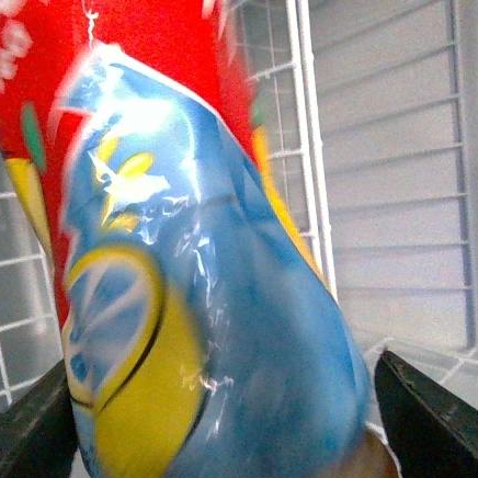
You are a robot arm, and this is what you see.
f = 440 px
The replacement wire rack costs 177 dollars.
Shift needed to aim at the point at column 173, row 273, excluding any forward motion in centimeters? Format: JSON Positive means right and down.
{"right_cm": -1.1, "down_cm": -3.4}

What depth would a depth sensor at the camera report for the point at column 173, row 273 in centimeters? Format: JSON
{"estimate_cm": 7.1}

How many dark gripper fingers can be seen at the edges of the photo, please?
There are two dark gripper fingers in view.

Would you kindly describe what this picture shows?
A blurry close-up shows a shiny blue and yellow package between dark gripper fingers, with a red item behind it and white wire racks in the background.

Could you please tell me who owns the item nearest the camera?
The photo can't show that.

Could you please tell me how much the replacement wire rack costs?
The replacement wire rack costs 177 dollars.

